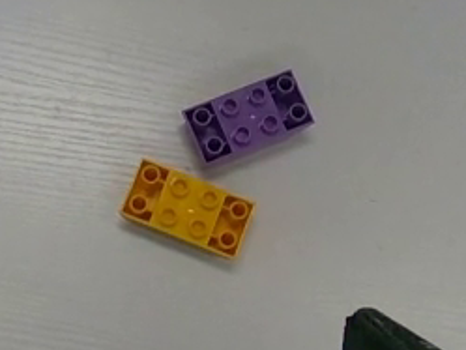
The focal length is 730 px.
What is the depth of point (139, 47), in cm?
39.7
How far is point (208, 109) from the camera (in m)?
0.379
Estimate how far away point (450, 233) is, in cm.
39.9
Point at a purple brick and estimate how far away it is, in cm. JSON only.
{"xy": [251, 118], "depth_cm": 37.7}
